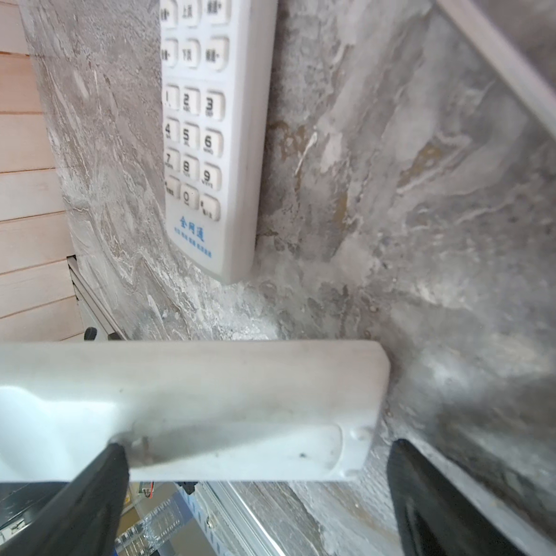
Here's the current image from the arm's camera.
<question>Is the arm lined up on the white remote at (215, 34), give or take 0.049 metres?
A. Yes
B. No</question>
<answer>B. No</answer>
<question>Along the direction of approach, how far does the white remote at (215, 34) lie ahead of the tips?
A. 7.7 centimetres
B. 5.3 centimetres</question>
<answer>B. 5.3 centimetres</answer>
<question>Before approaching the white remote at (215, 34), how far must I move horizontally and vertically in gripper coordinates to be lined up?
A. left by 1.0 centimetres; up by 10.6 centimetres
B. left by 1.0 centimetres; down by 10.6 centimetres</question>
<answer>A. left by 1.0 centimetres; up by 10.6 centimetres</answer>
